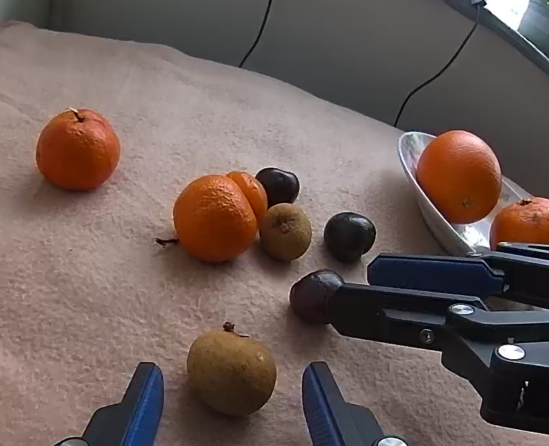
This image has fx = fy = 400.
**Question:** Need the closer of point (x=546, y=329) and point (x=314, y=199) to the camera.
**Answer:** point (x=546, y=329)

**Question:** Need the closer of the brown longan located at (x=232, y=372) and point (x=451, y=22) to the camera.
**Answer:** the brown longan located at (x=232, y=372)

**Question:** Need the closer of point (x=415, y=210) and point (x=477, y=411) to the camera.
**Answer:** point (x=477, y=411)

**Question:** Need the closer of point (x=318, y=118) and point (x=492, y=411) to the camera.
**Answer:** point (x=492, y=411)

